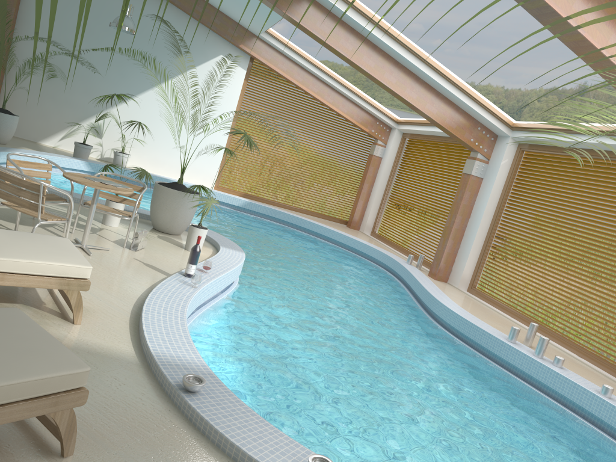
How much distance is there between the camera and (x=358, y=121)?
14744 millimetres

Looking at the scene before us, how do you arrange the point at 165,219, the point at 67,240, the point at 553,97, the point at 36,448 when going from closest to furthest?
1. the point at 36,448
2. the point at 67,240
3. the point at 165,219
4. the point at 553,97

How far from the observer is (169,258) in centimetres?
624

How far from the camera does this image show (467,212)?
10547 millimetres

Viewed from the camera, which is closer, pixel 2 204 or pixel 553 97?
pixel 2 204

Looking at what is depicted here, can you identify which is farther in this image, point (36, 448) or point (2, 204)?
point (2, 204)

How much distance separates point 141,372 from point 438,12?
760 inches

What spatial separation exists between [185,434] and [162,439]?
0.15 m

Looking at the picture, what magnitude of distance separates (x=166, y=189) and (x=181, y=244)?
80 centimetres

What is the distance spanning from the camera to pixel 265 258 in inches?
359

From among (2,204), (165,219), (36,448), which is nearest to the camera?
(36,448)

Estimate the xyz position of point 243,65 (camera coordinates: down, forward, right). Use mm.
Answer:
(-4313, 13932, -1673)

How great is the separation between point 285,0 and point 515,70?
40.3 ft

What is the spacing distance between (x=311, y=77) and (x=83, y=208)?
8.32 meters

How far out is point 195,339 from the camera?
480cm

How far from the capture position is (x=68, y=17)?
12.6m

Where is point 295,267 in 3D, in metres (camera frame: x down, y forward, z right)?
(0.62, 9.13, -0.21)

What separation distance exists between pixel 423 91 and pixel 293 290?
15.3ft

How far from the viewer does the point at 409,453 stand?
3.91 metres

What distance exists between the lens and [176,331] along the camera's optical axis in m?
3.97

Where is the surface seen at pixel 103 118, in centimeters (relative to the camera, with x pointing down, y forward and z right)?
(-265, 1262, -483)

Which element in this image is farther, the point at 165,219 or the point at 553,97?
the point at 553,97

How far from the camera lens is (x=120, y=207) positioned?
689cm
